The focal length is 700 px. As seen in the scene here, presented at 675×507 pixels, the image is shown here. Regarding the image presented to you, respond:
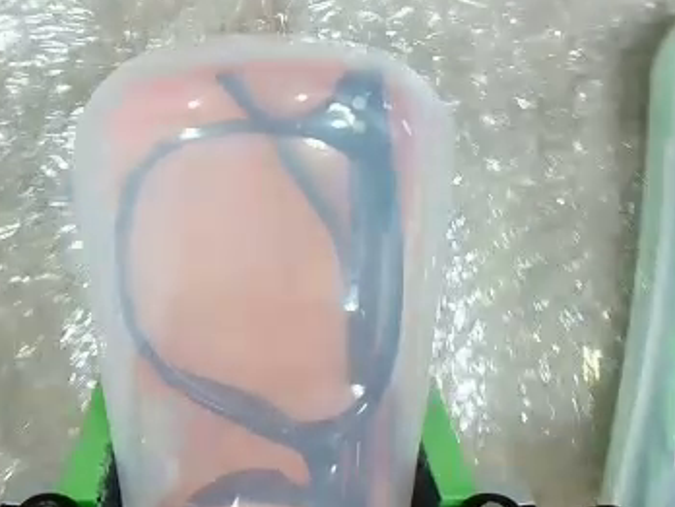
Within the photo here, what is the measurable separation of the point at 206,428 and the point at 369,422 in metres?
0.03

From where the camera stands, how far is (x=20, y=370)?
17.2cm

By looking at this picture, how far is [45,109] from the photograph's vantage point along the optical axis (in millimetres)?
149

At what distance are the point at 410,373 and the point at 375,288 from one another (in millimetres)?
18

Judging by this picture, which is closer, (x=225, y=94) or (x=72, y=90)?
(x=225, y=94)

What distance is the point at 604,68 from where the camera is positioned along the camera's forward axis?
6.06 inches

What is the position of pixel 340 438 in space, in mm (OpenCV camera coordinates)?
(1, 35, 129)

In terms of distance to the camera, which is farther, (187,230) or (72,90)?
(72,90)

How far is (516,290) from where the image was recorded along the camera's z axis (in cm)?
17.4

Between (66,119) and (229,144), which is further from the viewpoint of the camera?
(66,119)

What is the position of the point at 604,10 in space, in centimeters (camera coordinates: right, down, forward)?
(6.2, -5.5, 14.9)

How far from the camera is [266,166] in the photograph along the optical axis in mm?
119

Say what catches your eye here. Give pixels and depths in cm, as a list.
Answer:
- pink case [260, 331]: 12.4 cm

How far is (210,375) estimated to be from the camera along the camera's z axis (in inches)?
4.92

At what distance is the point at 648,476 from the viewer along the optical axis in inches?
6.93

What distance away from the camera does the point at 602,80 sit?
155 millimetres

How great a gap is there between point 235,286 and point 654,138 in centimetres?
9.9

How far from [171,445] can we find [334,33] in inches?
3.60
